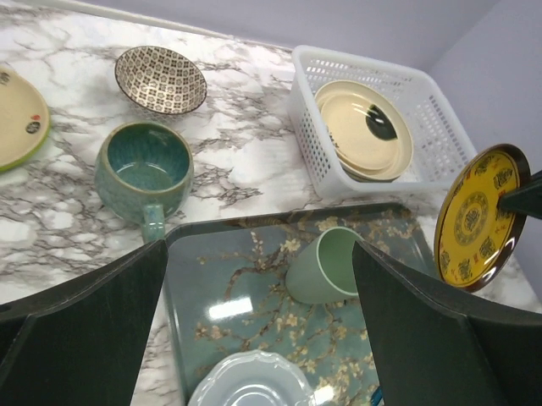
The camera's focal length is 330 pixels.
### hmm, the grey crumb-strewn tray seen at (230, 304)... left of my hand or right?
Looks like left.

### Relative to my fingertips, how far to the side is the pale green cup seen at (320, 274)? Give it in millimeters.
From here, 55 millimeters to the right.

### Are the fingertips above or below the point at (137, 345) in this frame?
The fingertips appear above the point at (137, 345) in the frame.

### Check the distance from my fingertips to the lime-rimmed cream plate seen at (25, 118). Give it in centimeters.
About 38.9 centimeters.

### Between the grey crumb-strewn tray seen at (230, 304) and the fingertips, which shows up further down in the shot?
The grey crumb-strewn tray seen at (230, 304) is further down in the shot.

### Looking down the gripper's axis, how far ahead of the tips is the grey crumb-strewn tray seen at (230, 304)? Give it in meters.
The grey crumb-strewn tray seen at (230, 304): 0.083 meters.

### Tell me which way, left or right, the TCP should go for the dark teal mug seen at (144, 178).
I'm going with left.

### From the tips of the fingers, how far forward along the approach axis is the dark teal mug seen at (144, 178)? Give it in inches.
8.3 inches along the approach axis.

